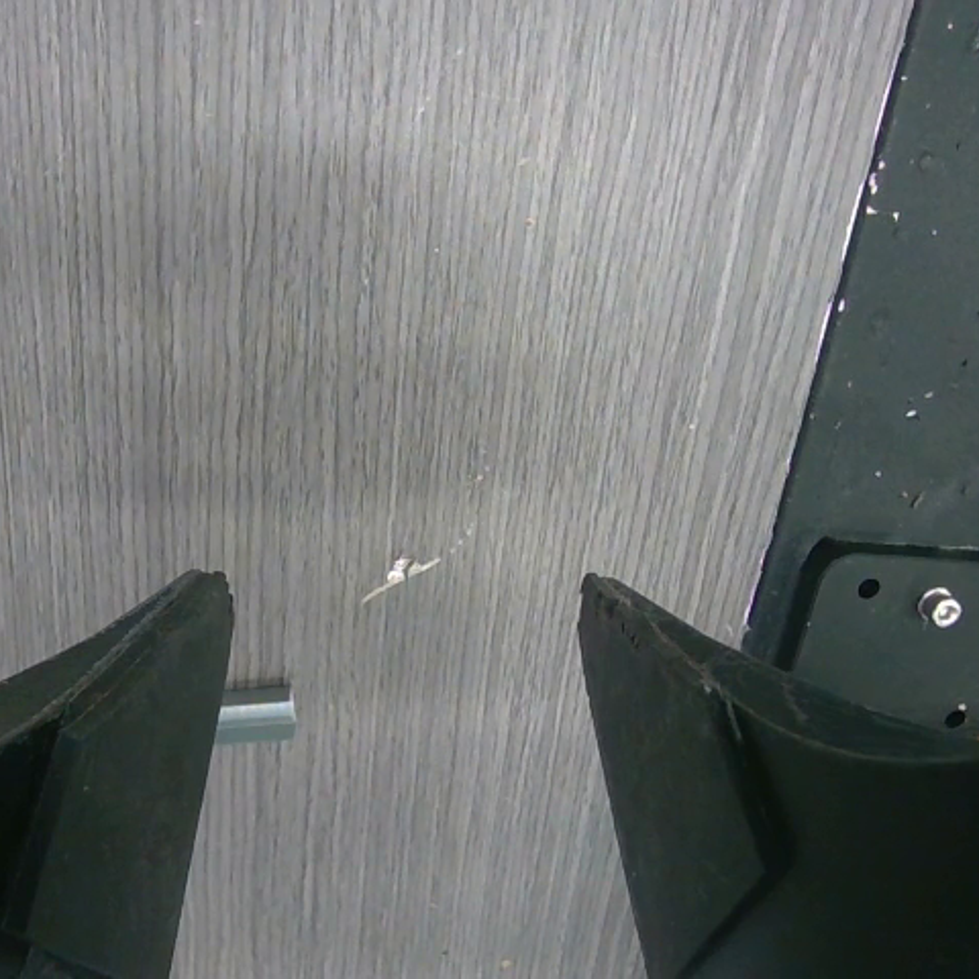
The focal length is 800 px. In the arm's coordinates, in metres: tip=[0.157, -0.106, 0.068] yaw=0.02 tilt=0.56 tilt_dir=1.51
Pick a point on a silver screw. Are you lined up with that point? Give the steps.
Silver screw: at (941, 610)
Spot straight below the gripper: (393, 494)
Gap right in the picture ≈ 0.156 m
Gap up in the picture ≈ -0.038 m
Picture right, in the arm's axes = (cos(yaw), sin(yaw)) = (cos(0.02), sin(0.02)) = (1.000, 0.020)
Picture up, in the arm's axes = (-sin(yaw), cos(yaw)) = (-0.020, 1.000)
Move = gap right × picture right + gap up × picture up = 0.156 × (1.000, 0.020) + (-0.038) × (-0.020, 1.000) = (0.157, -0.035) m
Goal = tip + move = (0.157, -0.106) + (0.157, -0.035) = (0.314, -0.141) m
Distance to move = √(0.157² + (-0.035)²) = 0.161 m
Lined up (within 0.02 m)? 0.161 ≥ 0.02, so no
